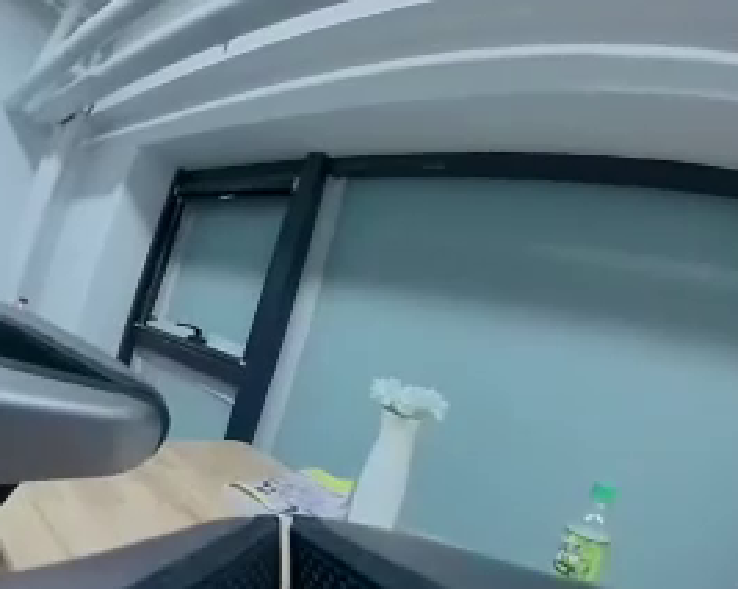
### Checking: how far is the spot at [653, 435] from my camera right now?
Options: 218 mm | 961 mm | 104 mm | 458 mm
961 mm

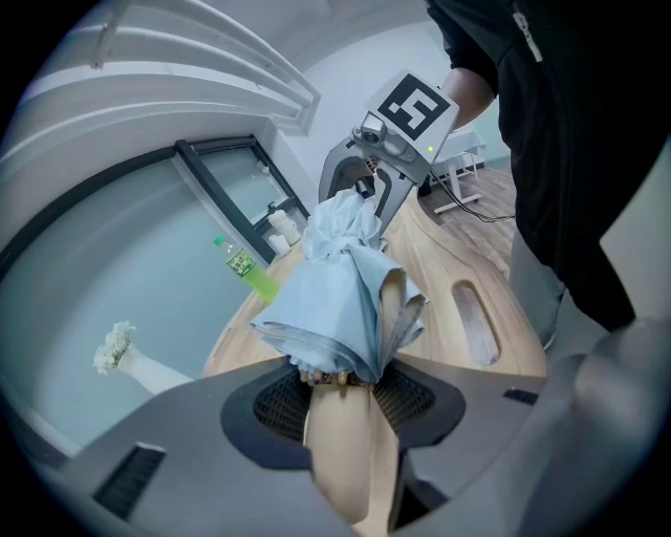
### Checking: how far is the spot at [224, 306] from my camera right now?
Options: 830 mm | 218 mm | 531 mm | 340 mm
830 mm

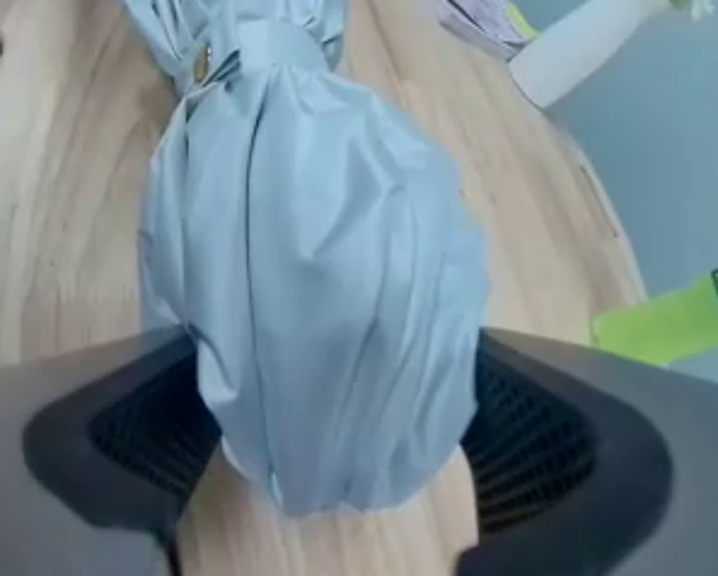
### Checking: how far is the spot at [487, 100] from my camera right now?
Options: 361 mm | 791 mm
361 mm

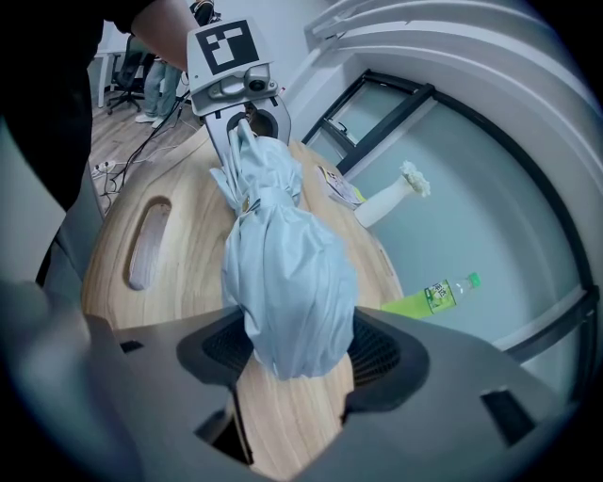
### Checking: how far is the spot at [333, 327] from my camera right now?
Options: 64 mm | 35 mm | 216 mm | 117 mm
64 mm

